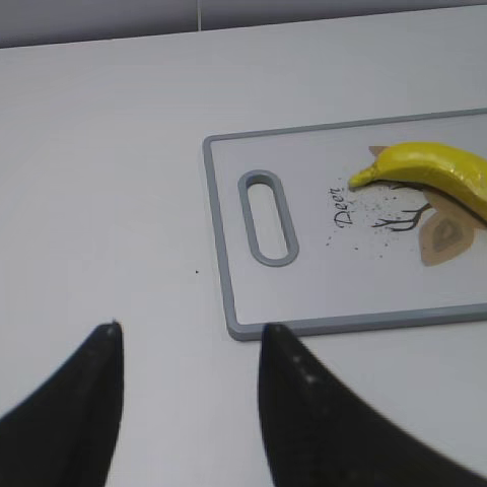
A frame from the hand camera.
Input: If the picture were gradually cropped from its left side, which of the banana at (456, 171) or the handle at (266, 178) would survive longer?
[A] the banana
[B] the handle
Output: [A] the banana
Input: Were the photo reflected across its horizontal midline, where would the board at (356, 271) end up, right or left?
[A] left
[B] right
Output: [B] right
Input: Which way should a wrist camera swing, left or right, to re-center its view from the handle at (266, 178) to the banana at (456, 171)?
[A] left
[B] right
Output: [B] right
